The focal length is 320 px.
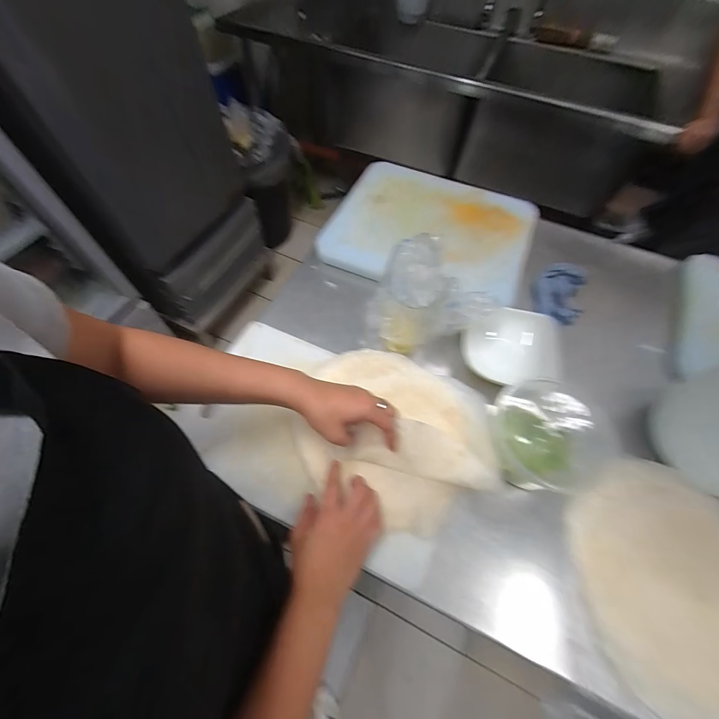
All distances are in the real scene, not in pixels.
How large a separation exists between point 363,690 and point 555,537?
90.2 cm

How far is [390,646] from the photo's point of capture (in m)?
0.97

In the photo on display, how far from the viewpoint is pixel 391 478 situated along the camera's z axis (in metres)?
0.43

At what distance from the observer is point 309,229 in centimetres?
180.5

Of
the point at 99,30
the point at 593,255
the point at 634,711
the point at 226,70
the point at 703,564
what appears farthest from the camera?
the point at 226,70

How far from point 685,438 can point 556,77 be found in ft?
4.58

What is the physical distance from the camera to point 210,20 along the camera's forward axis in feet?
4.15

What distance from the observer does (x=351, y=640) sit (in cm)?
100.1

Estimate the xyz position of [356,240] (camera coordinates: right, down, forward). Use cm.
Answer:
(-0.6, -24.0, 65.2)

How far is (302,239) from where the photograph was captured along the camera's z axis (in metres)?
1.77

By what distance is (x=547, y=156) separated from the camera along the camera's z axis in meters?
1.25

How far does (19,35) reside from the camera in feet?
2.80

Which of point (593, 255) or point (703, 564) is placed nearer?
point (703, 564)

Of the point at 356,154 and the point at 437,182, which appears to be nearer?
the point at 437,182

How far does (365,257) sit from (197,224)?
2.314 feet

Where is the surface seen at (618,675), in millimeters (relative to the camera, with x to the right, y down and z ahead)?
(287, 350, 359)

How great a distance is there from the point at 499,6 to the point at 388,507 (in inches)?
72.96

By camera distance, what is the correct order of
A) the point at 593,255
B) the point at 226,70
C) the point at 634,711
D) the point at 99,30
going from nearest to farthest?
the point at 634,711 → the point at 593,255 → the point at 99,30 → the point at 226,70

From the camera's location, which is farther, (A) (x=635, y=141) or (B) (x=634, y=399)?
(A) (x=635, y=141)

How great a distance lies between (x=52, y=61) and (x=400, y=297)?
4.331 feet

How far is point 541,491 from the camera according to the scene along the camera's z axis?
448 millimetres

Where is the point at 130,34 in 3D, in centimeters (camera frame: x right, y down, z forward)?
(-63.8, -90.3, 90.0)

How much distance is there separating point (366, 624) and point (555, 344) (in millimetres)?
1034
